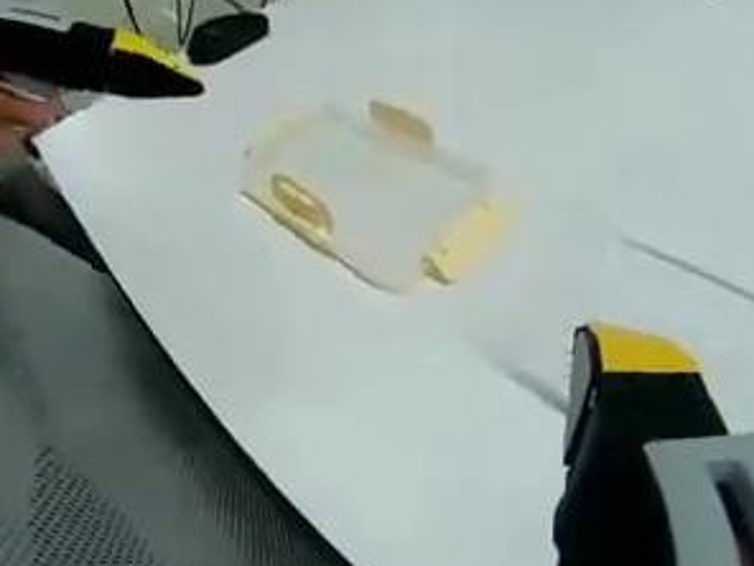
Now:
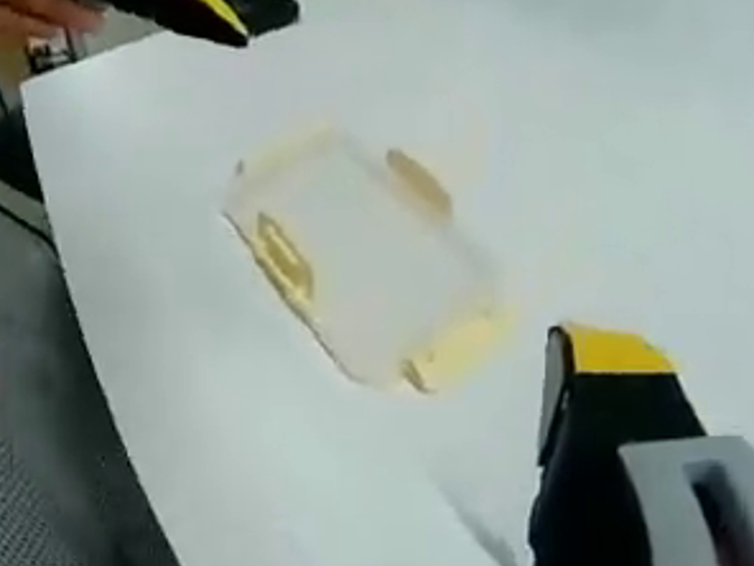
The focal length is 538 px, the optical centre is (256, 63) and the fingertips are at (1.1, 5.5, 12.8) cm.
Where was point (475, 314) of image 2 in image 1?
[475, 207]
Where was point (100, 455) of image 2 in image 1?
[185, 420]
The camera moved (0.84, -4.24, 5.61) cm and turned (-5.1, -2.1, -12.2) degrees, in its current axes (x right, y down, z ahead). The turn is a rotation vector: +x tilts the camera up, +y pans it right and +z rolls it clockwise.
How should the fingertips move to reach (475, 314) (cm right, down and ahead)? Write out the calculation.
Same point in image 1: (475, 207)
Lens distortion: too large to triangulate
Estimated depth ≈ 25.3 cm
Right of the camera ≈ 11.9 cm
Down from the camera ≈ 13.6 cm
From the fingertips = (right, down, depth) - fingertips = (11.9, 13.6, 25.3) - (1.1, 5.5, 12.8) = (10.8, 8.1, 12.5) cm
If I closed now, would that point be between the fingertips? no
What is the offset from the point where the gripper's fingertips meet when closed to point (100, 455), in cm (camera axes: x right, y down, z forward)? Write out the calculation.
Same point in image 1: (185, 420)
Lens distortion: too large to triangulate
Estimated depth ≈ 21.4 cm
Right of the camera ≈ -8.0 cm
Down from the camera ≈ 20.1 cm
From the fingertips = (right, down, depth) - fingertips = (-8.0, 20.1, 21.4) - (1.1, 5.5, 12.8) = (-9.1, 14.6, 8.6) cm
If I closed now, would that point be between the fingertips? no
